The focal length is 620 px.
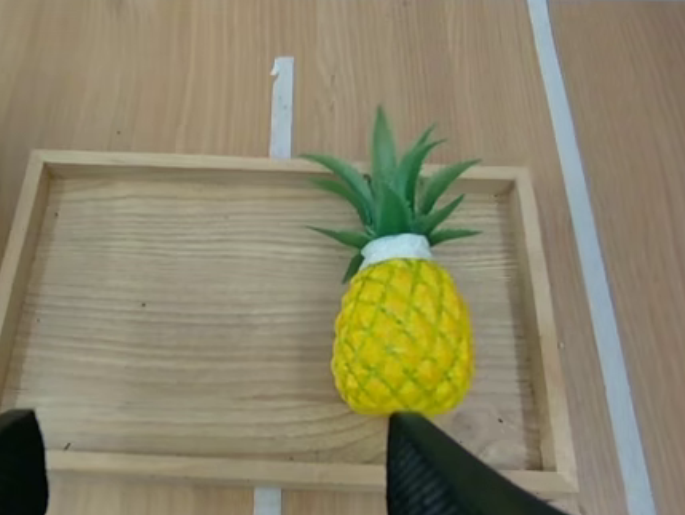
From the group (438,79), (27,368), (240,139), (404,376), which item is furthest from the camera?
(438,79)

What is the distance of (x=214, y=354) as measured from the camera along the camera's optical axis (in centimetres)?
28.6

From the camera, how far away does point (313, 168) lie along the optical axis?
32.0 cm

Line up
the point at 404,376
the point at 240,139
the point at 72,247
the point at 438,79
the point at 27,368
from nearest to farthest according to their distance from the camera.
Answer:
the point at 404,376 < the point at 27,368 < the point at 72,247 < the point at 240,139 < the point at 438,79

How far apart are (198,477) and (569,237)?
22.4cm

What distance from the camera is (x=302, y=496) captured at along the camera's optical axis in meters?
0.270

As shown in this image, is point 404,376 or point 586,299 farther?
point 586,299

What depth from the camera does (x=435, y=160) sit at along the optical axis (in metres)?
0.354

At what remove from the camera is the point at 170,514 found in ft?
0.857

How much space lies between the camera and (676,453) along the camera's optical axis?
0.962 feet

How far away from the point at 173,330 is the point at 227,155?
0.109 meters

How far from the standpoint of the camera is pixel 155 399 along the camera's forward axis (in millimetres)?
275

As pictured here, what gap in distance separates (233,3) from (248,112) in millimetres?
89

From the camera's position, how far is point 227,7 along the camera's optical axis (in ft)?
1.302

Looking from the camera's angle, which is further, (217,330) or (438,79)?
(438,79)

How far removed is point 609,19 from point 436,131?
0.150 meters

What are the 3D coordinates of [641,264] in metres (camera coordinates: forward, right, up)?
(0.335, 0.154, -0.004)

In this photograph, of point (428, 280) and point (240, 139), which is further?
point (240, 139)

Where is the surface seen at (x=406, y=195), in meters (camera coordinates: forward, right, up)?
(0.270, 0.027, 0.026)

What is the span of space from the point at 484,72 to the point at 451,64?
2.1 cm

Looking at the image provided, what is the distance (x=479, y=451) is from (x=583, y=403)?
0.195 ft

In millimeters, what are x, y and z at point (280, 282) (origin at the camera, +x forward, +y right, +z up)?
(305, -31, -12)

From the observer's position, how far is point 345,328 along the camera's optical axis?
252 mm
